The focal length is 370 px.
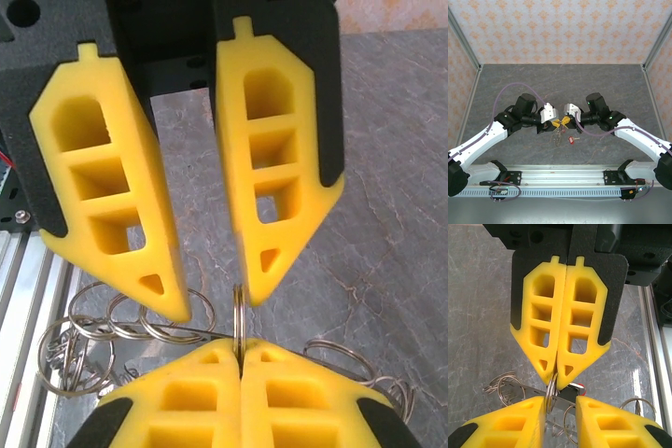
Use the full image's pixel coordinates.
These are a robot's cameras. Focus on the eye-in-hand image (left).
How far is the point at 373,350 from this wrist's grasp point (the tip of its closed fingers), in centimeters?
22.9

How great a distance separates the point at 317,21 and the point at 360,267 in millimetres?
283

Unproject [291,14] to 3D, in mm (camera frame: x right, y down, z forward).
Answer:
(14, -44, 75)

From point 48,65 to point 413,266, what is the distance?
1.087 feet

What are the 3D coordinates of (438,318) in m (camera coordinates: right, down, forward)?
(0.178, 0.079, 0.292)

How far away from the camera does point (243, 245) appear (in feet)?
0.29

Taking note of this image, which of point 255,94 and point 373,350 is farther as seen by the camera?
point 373,350

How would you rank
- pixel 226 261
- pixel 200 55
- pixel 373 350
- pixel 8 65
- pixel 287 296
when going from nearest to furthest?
pixel 8 65, pixel 200 55, pixel 373 350, pixel 287 296, pixel 226 261

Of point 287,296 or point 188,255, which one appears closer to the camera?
point 287,296

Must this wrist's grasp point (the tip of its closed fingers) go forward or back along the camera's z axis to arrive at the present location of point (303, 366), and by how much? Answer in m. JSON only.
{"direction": "back", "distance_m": 0.018}

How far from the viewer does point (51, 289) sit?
33.6 centimetres

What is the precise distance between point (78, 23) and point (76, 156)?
0.087 feet

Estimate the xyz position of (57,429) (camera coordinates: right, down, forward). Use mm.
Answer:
(-119, 147, 267)

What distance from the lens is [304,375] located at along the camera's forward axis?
71 mm

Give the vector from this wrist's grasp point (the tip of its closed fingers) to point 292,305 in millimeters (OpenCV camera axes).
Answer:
(53, 35, 216)

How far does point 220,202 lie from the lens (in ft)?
1.25

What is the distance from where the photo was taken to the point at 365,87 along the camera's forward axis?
1.598 feet

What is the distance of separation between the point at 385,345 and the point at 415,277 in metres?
0.07

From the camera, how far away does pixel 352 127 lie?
44.0 centimetres

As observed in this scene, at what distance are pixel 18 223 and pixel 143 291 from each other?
33.7cm

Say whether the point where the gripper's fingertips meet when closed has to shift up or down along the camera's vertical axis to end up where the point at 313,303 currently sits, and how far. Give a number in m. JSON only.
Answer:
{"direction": "down", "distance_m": 0.034}

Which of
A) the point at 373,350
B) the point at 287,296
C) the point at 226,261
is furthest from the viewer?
the point at 226,261

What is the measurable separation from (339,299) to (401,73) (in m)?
0.37

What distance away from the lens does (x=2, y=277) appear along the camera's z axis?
34.6 centimetres

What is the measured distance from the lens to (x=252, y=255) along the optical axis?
0.09m

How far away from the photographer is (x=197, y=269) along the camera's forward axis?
336mm

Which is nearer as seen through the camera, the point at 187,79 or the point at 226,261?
the point at 187,79
